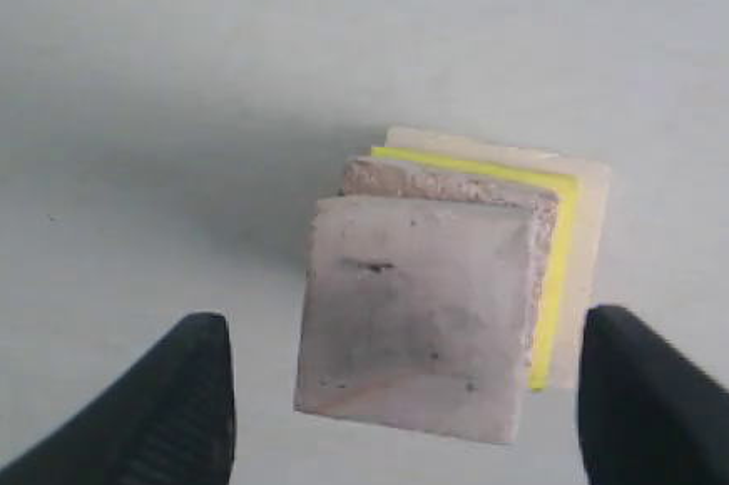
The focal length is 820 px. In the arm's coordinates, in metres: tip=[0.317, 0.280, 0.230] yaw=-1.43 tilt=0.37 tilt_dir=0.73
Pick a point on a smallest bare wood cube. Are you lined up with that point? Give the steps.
Smallest bare wood cube: pixel (415, 320)
Going straight down, the gripper lands at: (430, 331)
Gap right in the image ≈ -0.003 m
Gap up in the image ≈ 0.001 m
Image right, in the arm's axes = (cos(yaw), sin(yaw)) = (cos(-1.43), sin(-1.43)) = (0.140, -0.990)
Image up, in the arm's axes = (-sin(yaw), cos(yaw)) = (0.990, 0.140)
Move = gap right × image right + gap up × image up = -0.003 × (0.140, -0.990) + 0.001 × (0.990, 0.140) = (0.001, 0.003) m
Goal = tip + move = (0.317, 0.280) + (0.001, 0.003) = (0.318, 0.283) m
Distance to move = √(0.001² + 0.003²) = 0.003 m
Lined up (within 0.02 m)? 0.003 < 0.02, so yes
